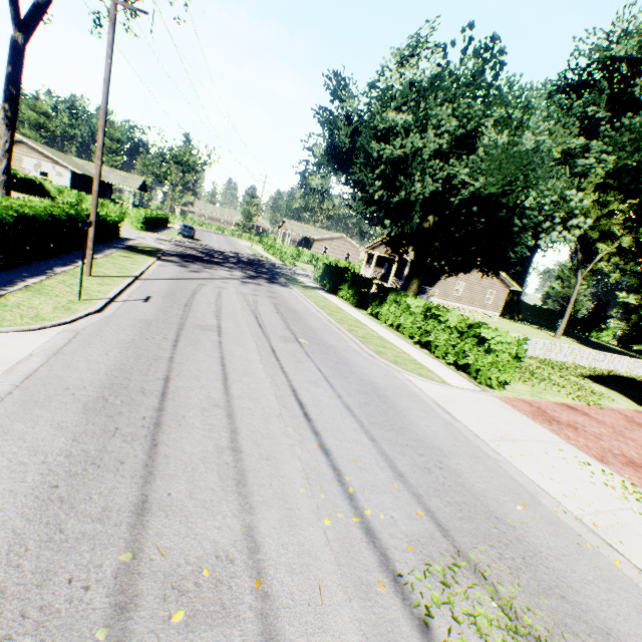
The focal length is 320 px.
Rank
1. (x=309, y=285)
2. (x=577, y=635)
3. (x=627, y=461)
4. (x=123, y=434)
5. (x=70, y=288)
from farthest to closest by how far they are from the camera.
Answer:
(x=309, y=285) → (x=70, y=288) → (x=627, y=461) → (x=123, y=434) → (x=577, y=635)

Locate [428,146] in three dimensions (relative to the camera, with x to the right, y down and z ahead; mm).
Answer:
(4480, -7231, 13336)

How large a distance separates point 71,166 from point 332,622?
53264 millimetres

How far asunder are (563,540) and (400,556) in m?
2.99

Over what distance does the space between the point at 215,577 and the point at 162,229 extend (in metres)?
48.1

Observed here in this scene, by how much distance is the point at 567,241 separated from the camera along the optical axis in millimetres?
35625

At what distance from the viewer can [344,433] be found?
6.30 metres

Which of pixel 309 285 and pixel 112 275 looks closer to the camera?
pixel 112 275

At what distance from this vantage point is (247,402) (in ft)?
21.3

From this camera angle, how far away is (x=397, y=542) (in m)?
4.16

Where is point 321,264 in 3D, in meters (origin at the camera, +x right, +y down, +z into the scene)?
(0.05, -5.12, 28.98)

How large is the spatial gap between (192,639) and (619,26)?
228 ft

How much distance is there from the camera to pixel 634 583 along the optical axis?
451cm

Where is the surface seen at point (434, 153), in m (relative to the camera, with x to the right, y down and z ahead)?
(4.83, -7.09, 13.62)

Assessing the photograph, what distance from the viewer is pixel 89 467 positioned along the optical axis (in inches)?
159

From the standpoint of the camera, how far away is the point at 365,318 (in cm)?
1853

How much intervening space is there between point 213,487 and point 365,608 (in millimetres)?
2242

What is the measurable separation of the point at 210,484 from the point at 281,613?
176 centimetres

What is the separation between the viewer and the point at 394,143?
12.1m

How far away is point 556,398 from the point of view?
12.8m

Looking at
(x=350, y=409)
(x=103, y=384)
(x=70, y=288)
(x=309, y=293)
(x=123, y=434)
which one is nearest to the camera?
(x=123, y=434)

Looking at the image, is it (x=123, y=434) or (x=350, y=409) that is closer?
(x=123, y=434)

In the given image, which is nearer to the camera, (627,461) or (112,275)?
(627,461)
